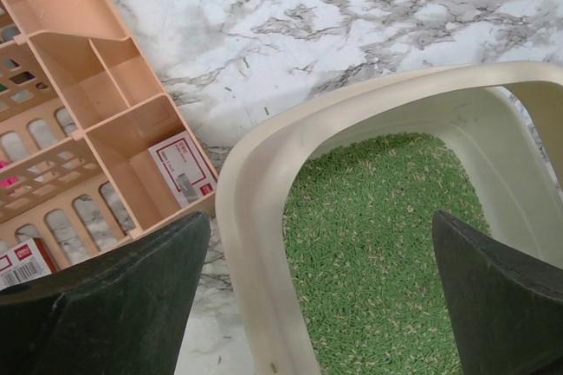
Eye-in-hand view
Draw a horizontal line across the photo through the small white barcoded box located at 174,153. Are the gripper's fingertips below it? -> Yes
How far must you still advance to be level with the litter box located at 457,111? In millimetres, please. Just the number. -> 208
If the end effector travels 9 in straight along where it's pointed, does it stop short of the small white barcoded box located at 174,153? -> No
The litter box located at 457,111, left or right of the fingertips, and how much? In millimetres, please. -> 130 to the right
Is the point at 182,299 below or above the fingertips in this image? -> Below
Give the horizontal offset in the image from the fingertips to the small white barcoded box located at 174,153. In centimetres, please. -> 13.9 to the left
